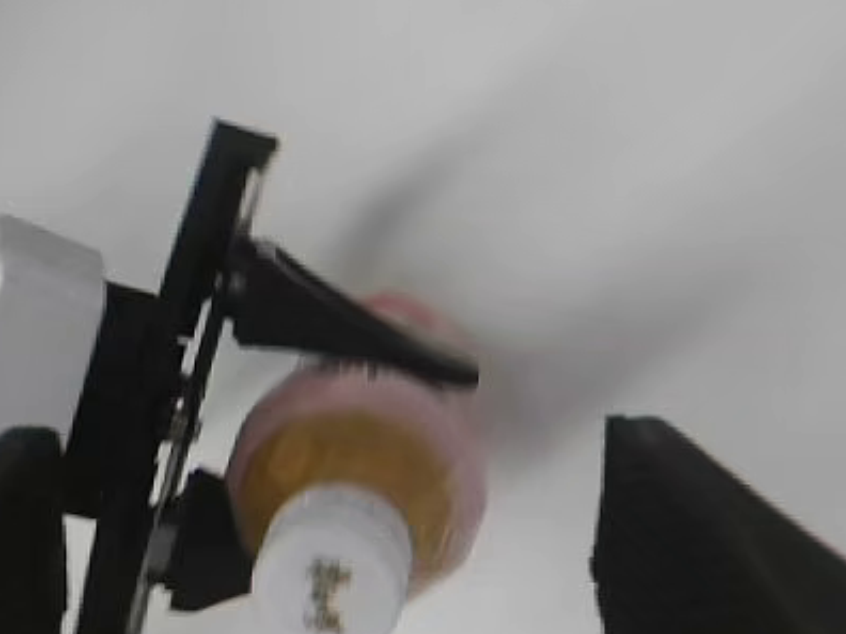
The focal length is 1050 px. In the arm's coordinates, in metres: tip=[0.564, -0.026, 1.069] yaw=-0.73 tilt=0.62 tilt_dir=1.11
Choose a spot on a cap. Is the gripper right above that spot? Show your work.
Cap: pixel (332, 575)
Going straight down, the gripper lands at: (435, 479)
Offset right in the image ~ -0.017 m
Offset up in the image ~ -0.018 m
Image right, in the arm's axes = (cos(yaw), sin(yaw)) = (cos(-0.73), sin(-0.73)) = (0.745, -0.667)
Image up, in the arm's axes = (-sin(yaw), cos(yaw)) = (0.667, 0.745)
Move = offset right * image right + offset up * image up = -0.017 * (0.745, -0.667) + (-0.018) * (0.667, 0.745) = (-0.025, -0.002) m
Target = tip + move = (0.564, -0.026) + (-0.025, -0.002) = (0.539, -0.028) m
Distance to move = sqrt((-0.025)**2 + (-0.002)**2) = 0.025 m
Lined up (within 0.02 m)? 0.025 >= 0.02, so no
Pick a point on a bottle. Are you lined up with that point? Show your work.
Bottle: pixel (372, 449)
Going straight down, the gripper lands at: (435, 479)
Offset right in the image ~ -0.015 m
Offset up in the image ~ 0.008 m
Image right, in the arm's axes = (cos(yaw), sin(yaw)) = (cos(-0.73), sin(-0.73)) = (0.745, -0.667)
Image up, in the arm's axes = (-sin(yaw), cos(yaw)) = (0.667, 0.745)
Move = offset right * image right + offset up * image up = -0.015 * (0.745, -0.667) + 0.008 * (0.667, 0.745) = (-0.006, 0.016) m
Target = tip + move = (0.564, -0.026) + (-0.006, 0.016) = (0.558, -0.010) m
Distance to move = sqrt((-0.006)**2 + 0.016**2) = 0.017 m
Lined up (within 0.02 m)? 0.017 < 0.02, so yes
